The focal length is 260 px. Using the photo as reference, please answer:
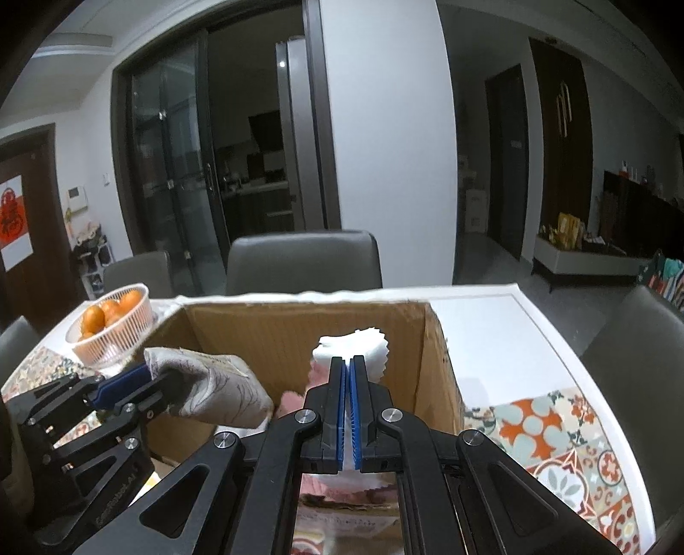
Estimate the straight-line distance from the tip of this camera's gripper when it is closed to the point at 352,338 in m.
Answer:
0.02

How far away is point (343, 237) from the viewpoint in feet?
1.78

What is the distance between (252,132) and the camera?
2830mm

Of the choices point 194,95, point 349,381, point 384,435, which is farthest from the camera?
point 194,95

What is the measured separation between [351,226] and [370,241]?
2.575ft

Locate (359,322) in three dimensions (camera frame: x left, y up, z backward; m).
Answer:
(-0.011, -0.022, -0.203)

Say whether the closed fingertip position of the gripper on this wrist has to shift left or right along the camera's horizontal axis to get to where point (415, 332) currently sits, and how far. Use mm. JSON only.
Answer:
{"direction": "right", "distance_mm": 54}

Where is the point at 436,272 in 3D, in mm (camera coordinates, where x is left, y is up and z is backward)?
(-484, 116, -1355)

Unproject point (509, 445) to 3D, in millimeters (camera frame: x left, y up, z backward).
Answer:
(-174, -160, -206)

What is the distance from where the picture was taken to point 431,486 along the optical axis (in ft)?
0.16

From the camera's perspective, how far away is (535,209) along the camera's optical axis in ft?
6.05

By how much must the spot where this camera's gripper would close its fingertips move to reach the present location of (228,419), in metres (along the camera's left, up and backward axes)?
(0.079, -0.046, -0.019)

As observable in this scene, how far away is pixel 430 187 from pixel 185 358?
125.1 centimetres

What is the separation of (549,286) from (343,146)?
6.456 feet

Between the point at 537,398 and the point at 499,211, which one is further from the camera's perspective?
the point at 499,211

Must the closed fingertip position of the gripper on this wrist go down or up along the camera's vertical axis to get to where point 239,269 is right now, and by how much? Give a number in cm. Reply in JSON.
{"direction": "up", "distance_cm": 9.6}

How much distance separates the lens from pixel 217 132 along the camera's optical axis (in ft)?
9.21

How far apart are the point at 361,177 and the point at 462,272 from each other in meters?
1.43

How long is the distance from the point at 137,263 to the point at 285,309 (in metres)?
0.72

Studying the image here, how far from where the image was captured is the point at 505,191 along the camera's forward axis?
8.052 feet

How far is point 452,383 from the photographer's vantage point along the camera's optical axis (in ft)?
0.41

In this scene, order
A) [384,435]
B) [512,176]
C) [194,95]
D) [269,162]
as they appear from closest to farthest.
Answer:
[384,435] → [194,95] → [512,176] → [269,162]

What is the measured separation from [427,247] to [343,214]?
1.506 ft

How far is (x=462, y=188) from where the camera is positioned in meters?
2.92

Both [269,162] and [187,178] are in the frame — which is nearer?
[187,178]

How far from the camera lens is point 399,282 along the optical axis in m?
1.41

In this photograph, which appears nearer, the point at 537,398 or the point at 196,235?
the point at 537,398
